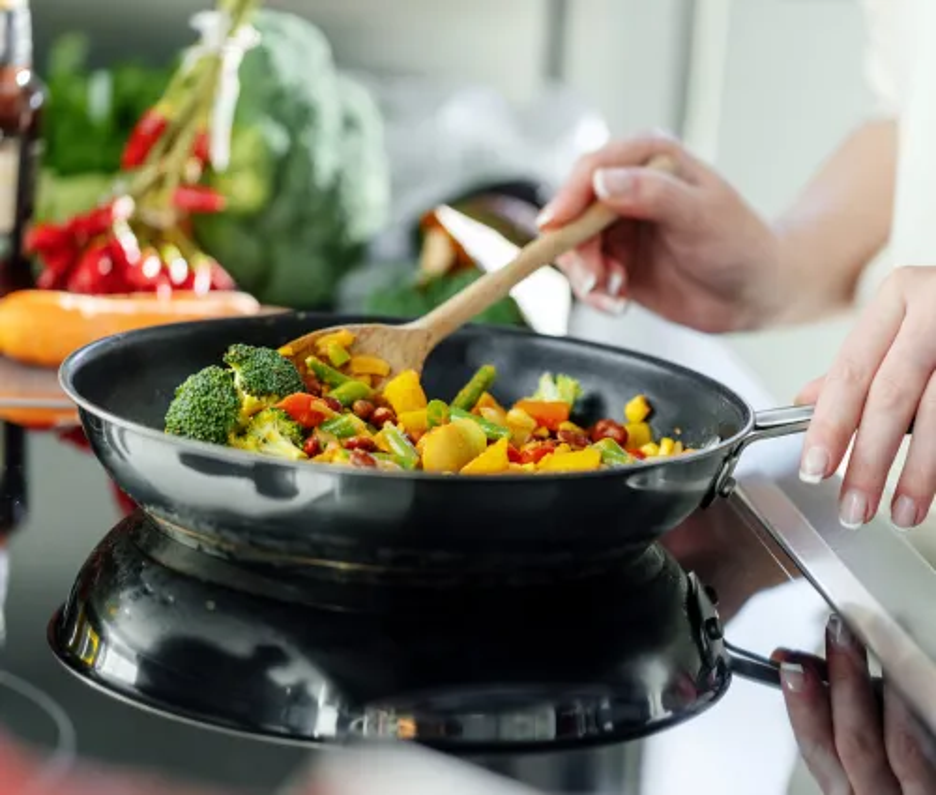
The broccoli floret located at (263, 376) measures 3.0 cm across.
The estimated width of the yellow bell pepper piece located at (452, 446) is 2.6 cm.
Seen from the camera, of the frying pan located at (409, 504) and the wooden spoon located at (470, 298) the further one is the wooden spoon.
